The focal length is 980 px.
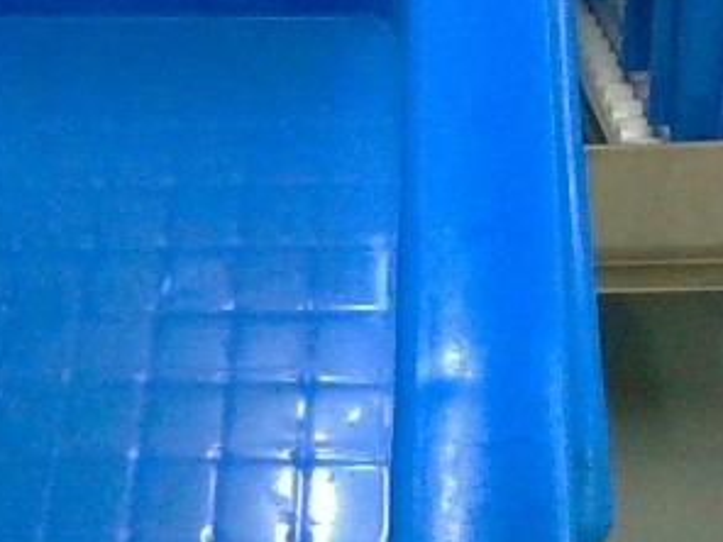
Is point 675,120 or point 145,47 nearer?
point 145,47

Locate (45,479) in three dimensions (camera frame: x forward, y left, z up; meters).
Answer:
(0.248, 0.082, -0.054)

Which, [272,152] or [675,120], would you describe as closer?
[272,152]

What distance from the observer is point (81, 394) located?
0.26 meters

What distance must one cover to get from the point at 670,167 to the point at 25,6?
1.399 ft

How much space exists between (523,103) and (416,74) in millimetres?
12

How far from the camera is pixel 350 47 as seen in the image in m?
0.31

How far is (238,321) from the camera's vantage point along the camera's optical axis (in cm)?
26.9

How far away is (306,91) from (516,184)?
215 millimetres

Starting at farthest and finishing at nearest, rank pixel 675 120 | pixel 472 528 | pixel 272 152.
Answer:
pixel 675 120
pixel 272 152
pixel 472 528

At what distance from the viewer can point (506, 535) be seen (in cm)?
8.1

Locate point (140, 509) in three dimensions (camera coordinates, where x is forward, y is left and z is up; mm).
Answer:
(243, 56, -60)

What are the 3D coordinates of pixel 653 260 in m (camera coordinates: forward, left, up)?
(0.658, -0.195, 0.007)

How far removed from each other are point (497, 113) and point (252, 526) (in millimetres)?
169

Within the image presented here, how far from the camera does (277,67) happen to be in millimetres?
306

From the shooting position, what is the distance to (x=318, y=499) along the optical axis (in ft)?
0.80

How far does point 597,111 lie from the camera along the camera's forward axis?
2.179 ft

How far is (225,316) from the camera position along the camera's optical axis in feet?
0.89

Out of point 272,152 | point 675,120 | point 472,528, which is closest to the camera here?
point 472,528

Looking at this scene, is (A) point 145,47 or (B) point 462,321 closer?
(B) point 462,321

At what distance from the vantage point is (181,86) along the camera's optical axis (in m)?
0.30

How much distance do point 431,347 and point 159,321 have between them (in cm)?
19.0
